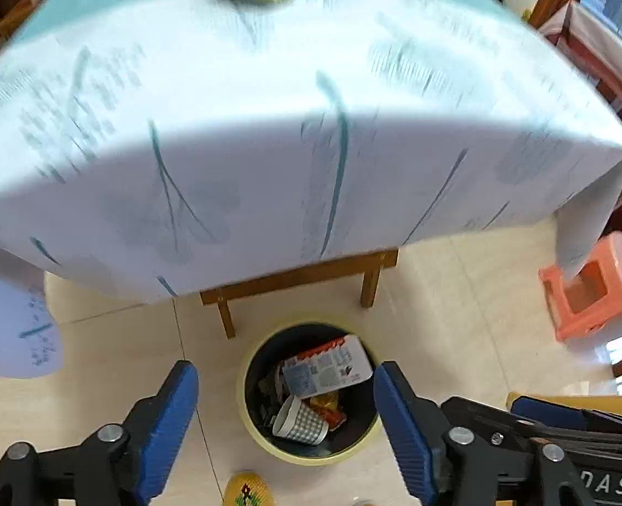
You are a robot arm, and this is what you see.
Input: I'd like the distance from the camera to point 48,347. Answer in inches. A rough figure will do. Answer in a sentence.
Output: Point 48,347 is at a depth of 10 inches.
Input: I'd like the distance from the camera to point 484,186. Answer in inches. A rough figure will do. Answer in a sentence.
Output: Point 484,186 is at a depth of 9 inches.
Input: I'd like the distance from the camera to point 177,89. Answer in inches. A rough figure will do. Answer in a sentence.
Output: Point 177,89 is at a depth of 6 inches.
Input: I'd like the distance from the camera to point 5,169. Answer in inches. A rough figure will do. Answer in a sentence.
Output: Point 5,169 is at a depth of 5 inches.
